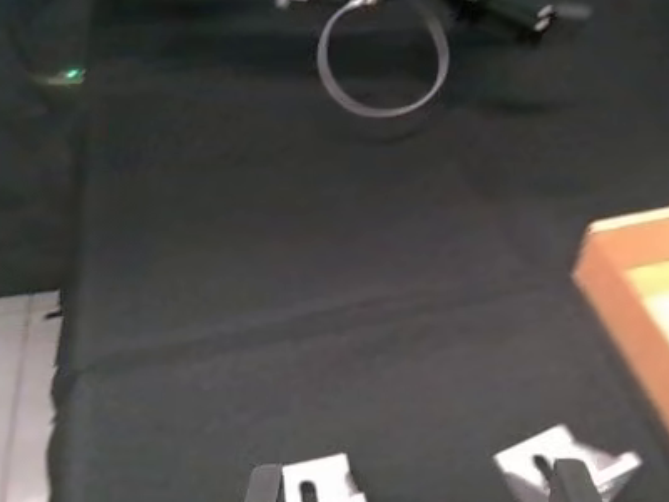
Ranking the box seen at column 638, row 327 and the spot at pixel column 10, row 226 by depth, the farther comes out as the spot at pixel column 10, row 226.
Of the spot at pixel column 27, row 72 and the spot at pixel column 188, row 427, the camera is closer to the spot at pixel column 188, row 427.
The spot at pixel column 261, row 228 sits 38.9 centimeters from the camera.
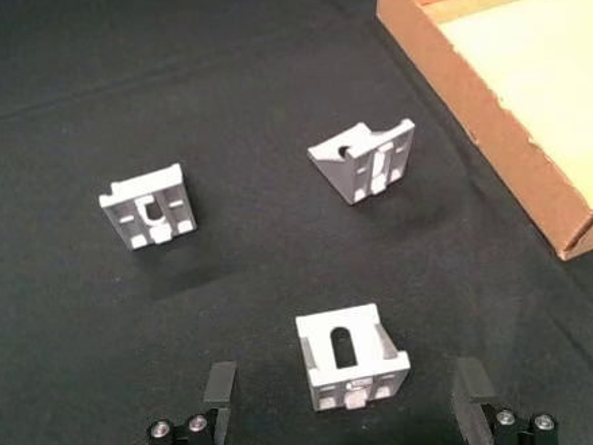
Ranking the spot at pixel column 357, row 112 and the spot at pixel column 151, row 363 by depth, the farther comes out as the spot at pixel column 357, row 112.
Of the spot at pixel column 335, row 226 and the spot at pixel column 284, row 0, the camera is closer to the spot at pixel column 335, row 226.
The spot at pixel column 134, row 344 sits 23.3 centimeters from the camera.
